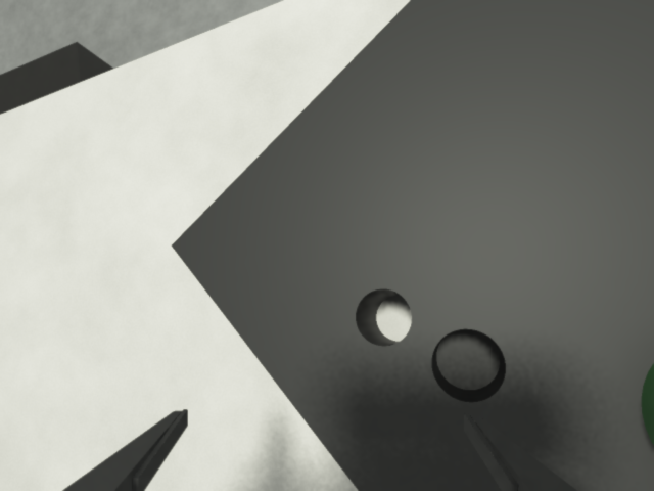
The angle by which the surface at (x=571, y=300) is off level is 0°.
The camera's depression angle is 71°.
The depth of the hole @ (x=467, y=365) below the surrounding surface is 0.028 m.
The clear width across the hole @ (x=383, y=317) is 0.020 m.
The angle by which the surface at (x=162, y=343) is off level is 0°.
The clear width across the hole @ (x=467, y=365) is 0.023 m.
